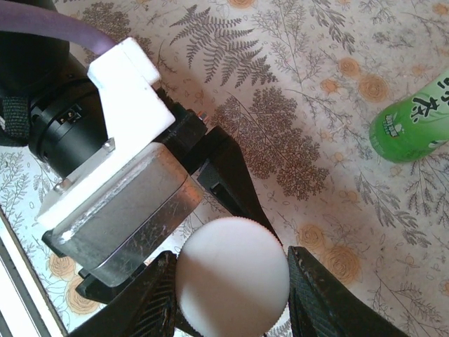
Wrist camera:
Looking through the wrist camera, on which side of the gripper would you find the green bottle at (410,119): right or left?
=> right
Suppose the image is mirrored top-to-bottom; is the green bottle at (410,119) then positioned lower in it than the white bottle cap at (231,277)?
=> yes
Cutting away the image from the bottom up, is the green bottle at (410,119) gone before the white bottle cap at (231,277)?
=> no
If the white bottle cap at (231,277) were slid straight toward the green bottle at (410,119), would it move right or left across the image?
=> right
